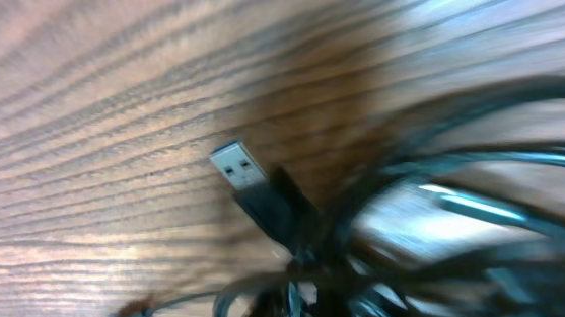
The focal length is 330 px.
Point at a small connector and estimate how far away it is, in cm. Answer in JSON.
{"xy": [231, 157], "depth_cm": 11.6}
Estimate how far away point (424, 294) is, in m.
0.125
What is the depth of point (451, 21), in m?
0.089
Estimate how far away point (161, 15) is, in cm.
10.1
